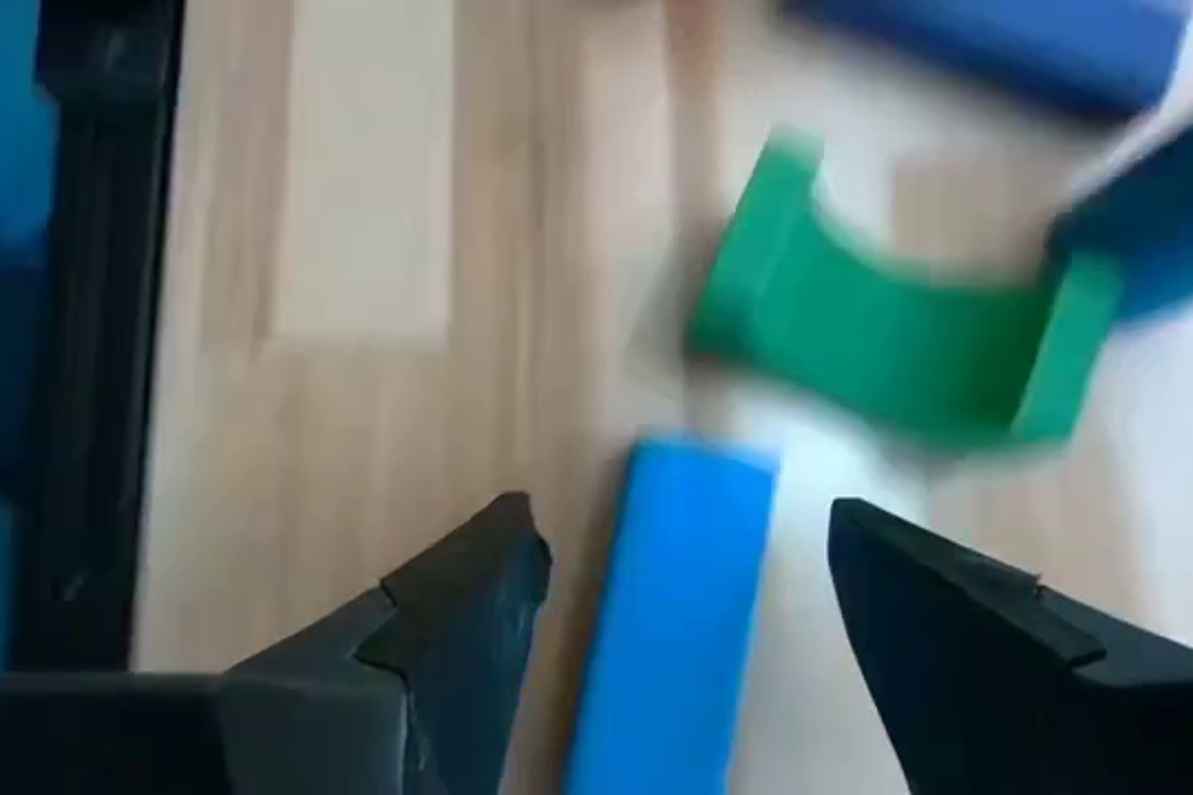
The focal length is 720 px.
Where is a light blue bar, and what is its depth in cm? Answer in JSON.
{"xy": [674, 608], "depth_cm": 11.8}
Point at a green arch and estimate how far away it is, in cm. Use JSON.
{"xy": [891, 332], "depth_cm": 12.6}
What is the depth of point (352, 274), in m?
0.135
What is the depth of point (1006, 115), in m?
0.148
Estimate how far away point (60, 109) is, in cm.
13.6
